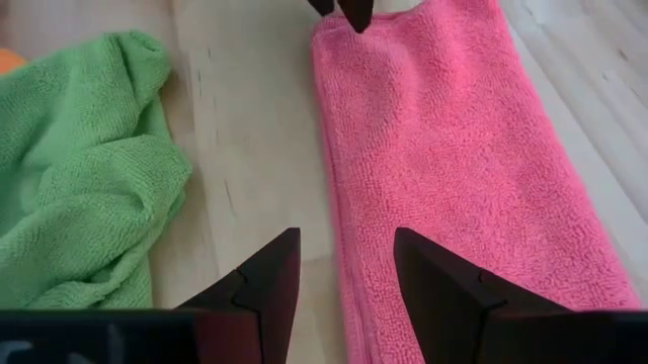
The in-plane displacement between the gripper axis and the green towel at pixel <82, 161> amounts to 5.3 inches left and 0.3 inches up.
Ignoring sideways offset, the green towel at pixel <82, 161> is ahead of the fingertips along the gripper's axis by 2.6 inches.
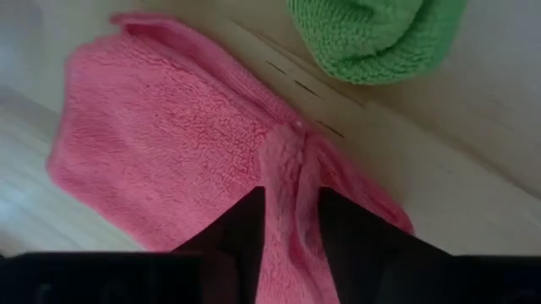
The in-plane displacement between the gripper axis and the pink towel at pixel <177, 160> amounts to 2.5 inches left and 0.0 inches up.
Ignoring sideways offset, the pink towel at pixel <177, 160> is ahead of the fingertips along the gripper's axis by 1.8 inches.
